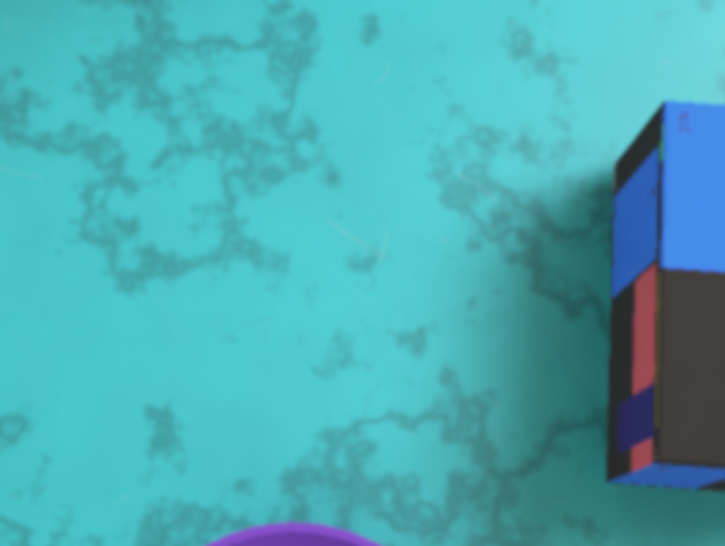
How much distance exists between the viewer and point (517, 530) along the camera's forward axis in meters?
0.467

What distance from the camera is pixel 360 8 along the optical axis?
0.509 m

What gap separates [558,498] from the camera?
471mm

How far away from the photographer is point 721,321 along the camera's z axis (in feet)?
1.396

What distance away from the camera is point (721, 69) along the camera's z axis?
51.3 centimetres
